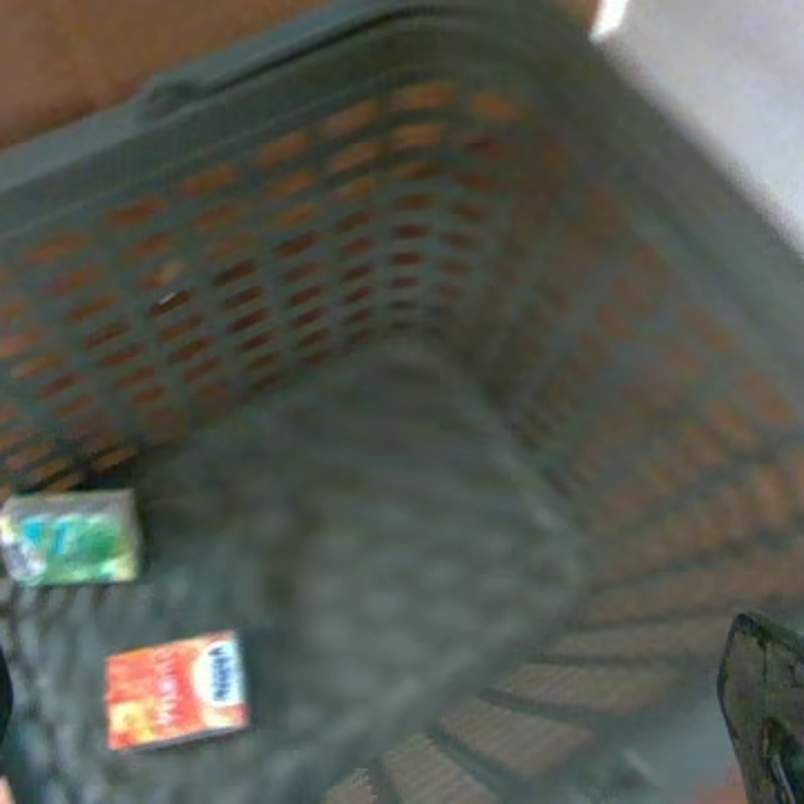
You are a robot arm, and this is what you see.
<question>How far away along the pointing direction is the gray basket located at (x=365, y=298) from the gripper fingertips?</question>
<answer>roughly 37.7 centimeters</answer>
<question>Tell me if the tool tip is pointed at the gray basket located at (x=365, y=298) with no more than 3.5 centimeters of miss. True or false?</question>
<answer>false</answer>
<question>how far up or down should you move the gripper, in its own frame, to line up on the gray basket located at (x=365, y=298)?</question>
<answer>down: 7.2 centimeters</answer>
